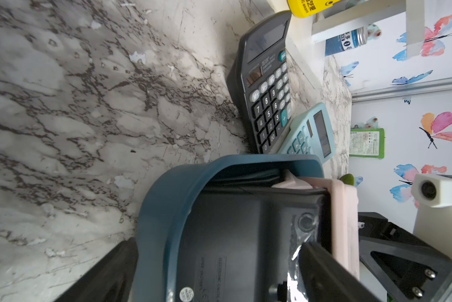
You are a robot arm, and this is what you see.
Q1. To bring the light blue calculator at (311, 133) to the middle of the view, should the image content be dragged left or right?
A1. Left

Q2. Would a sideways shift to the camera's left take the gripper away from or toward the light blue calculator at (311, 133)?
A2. Away from

